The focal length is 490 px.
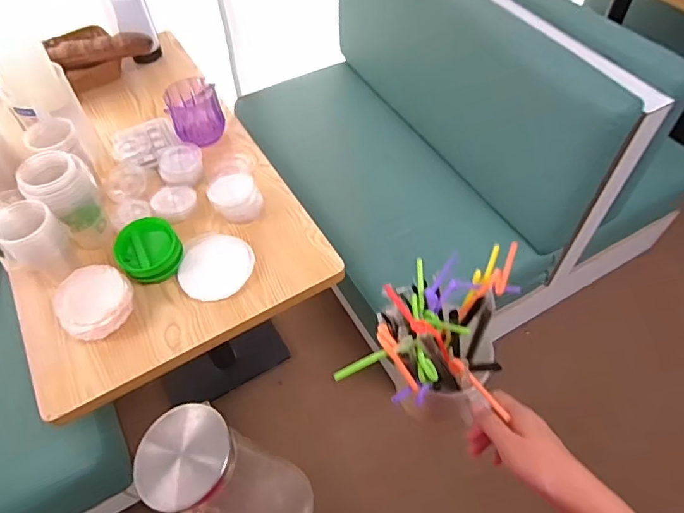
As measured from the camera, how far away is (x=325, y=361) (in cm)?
161.8

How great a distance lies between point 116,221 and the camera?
105.4 centimetres

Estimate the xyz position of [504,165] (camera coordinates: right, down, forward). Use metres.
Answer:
(0.406, -0.226, 1.214)

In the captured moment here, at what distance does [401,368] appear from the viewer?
1.617 ft

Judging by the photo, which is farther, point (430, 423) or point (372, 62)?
point (372, 62)

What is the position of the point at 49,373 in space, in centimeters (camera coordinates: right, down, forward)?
(-52.9, 21.2, 88.1)

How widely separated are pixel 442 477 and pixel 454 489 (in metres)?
0.043

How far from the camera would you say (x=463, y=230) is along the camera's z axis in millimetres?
1353

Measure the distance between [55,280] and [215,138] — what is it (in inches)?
19.43

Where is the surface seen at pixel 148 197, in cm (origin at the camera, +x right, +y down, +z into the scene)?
(-44.3, -13.5, 111.5)

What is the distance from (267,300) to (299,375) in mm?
738

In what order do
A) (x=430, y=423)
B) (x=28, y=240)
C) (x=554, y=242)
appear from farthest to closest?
(x=430, y=423), (x=554, y=242), (x=28, y=240)

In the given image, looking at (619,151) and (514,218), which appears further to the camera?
(514,218)

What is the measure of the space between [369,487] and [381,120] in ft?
3.790

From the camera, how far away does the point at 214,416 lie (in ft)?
1.464

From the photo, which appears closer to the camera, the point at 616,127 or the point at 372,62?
the point at 616,127

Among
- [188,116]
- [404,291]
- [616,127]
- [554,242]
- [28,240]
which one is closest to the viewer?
[404,291]

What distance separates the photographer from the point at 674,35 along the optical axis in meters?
1.785

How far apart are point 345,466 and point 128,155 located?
106.2cm

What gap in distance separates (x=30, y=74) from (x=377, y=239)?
3.032 ft

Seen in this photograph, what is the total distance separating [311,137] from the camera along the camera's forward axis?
169.0 cm

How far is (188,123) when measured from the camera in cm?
116.4

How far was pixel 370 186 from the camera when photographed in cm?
150.5
